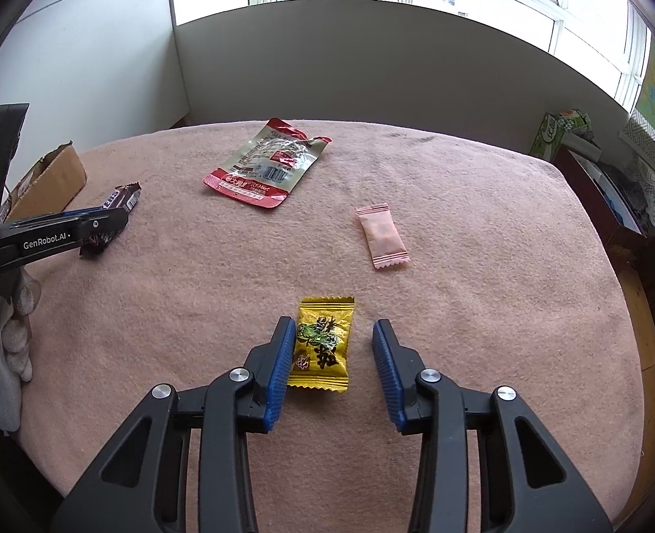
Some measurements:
closer one? the yellow candy at (323, 346) / the spot at (485, 238)
the yellow candy at (323, 346)
Guess how far the spot at (244, 62) is from the lens.
about 0.539 m
Please tell me the depth of the spot at (525, 182) as seen from the camera.
about 0.208 m
Looking at this photo, what's the depth of the spot at (461, 215)?
about 0.176 m
